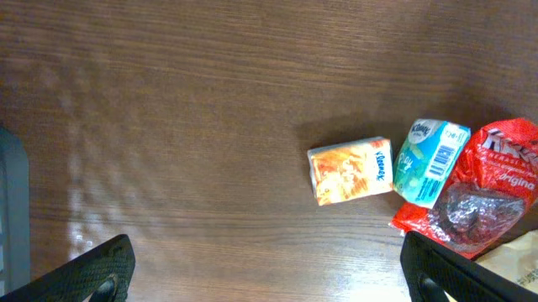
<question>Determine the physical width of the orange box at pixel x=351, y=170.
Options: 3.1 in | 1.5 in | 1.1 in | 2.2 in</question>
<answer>2.2 in</answer>
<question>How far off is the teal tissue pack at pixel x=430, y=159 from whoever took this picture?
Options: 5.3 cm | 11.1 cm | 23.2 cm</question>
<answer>23.2 cm</answer>
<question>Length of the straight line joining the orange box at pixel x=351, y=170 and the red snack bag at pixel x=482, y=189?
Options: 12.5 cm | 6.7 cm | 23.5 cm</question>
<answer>12.5 cm</answer>
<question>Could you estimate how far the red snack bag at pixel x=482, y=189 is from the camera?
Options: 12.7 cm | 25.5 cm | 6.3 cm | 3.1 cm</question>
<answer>25.5 cm</answer>
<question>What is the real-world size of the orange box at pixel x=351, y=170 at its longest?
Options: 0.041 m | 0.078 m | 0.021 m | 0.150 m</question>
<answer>0.078 m</answer>
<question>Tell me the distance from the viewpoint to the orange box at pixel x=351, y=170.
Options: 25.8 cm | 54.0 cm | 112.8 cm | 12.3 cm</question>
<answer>25.8 cm</answer>
